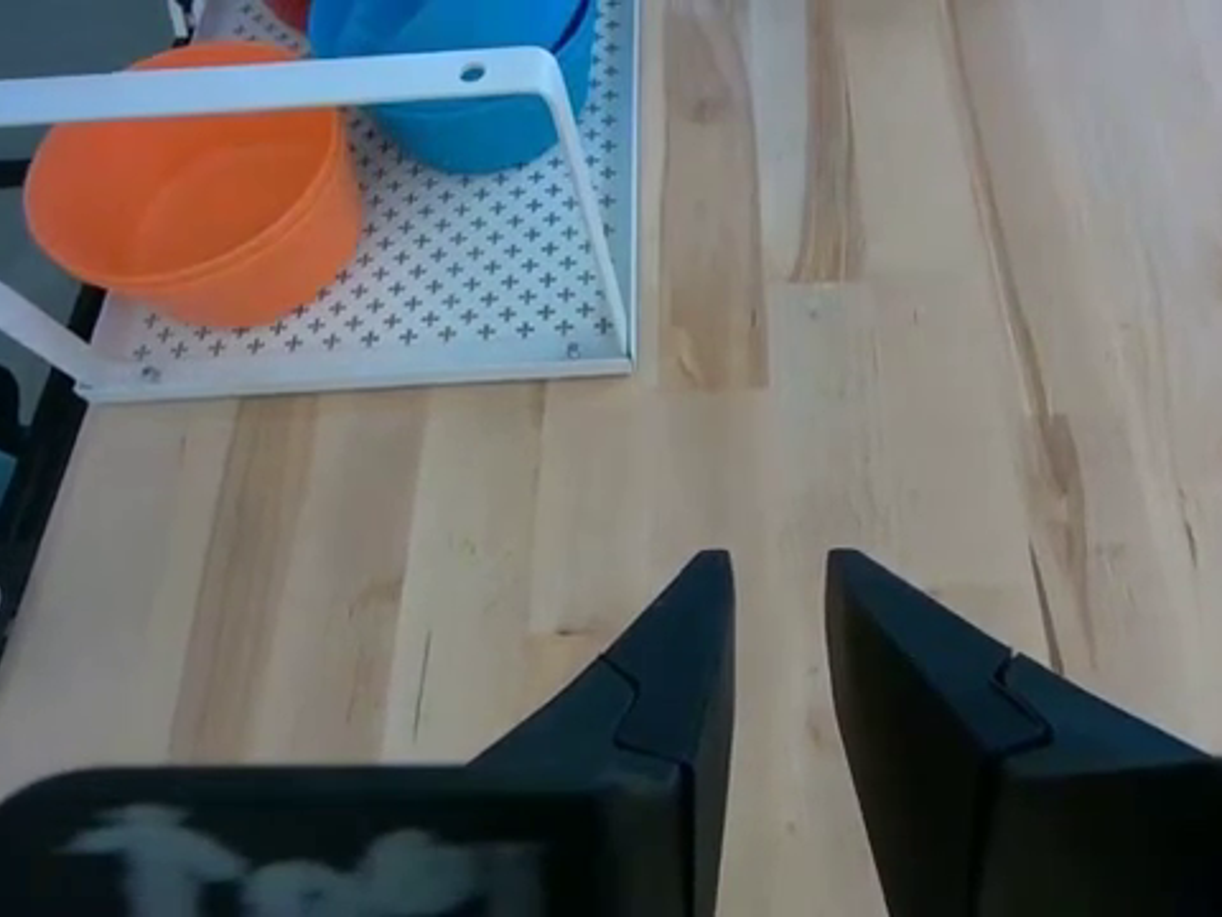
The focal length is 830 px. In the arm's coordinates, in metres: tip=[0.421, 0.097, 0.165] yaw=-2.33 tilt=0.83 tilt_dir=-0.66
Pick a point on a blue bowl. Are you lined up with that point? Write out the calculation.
Blue bowl: at (482, 136)
Spot straight below the gripper: (807, 759)
Offset right in the picture ~ -0.123 m
Offset up in the picture ~ 0.238 m
Picture right, in the arm's axes = (cos(yaw), sin(yaw)) = (cos(-2.33), sin(-2.33)) = (-0.688, -0.725)
Picture up, in the arm's axes = (-sin(yaw), cos(yaw)) = (0.725, -0.688)
Move = offset right * picture right + offset up * picture up = -0.123 * (-0.688, -0.725) + 0.238 * (0.725, -0.688) = (0.257, -0.075) m
Goal = tip + move = (0.421, 0.097) + (0.257, -0.075) = (0.678, 0.022) m
Length of the move = sqrt(0.257**2 + (-0.075)**2) = 0.268 m
Lined up (within 0.02 m)? 0.268 >= 0.02, so no
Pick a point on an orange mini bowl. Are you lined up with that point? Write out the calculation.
Orange mini bowl: at (194, 212)
Spot straight below the gripper: (807, 759)
Offset right in the picture ~ -0.241 m
Offset up in the picture ~ 0.209 m
Picture right, in the arm's axes = (cos(yaw), sin(yaw)) = (cos(-2.33), sin(-2.33)) = (-0.688, -0.725)
Picture up, in the arm's axes = (-sin(yaw), cos(yaw)) = (0.725, -0.688)
Move = offset right * picture right + offset up * picture up = -0.241 * (-0.688, -0.725) + 0.209 * (0.725, -0.688) = (0.317, 0.031) m
Goal = tip + move = (0.421, 0.097) + (0.317, 0.031) = (0.738, 0.128) m
Length of the move = sqrt(0.317**2 + 0.031**2) = 0.319 m
Lined up (within 0.02 m)? 0.319 >= 0.02, so no
